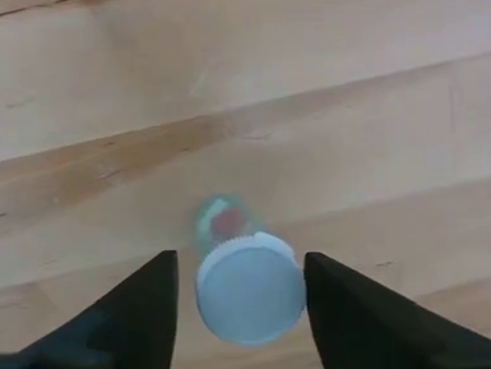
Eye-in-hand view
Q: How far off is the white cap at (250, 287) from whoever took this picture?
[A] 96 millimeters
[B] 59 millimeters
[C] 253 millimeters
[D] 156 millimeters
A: A
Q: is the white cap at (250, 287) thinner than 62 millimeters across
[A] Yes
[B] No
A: A
